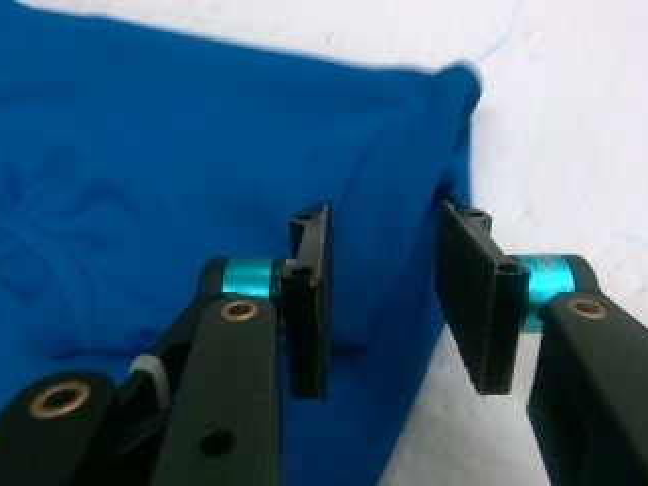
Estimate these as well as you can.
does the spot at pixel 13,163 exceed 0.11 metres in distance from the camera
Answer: yes
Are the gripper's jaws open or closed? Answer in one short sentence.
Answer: The gripper is open, with a gap between its jaws.
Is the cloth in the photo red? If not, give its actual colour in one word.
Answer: Blue
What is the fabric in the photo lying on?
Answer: The fabric is lying on a white surface.
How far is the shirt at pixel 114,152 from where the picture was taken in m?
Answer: 0.178
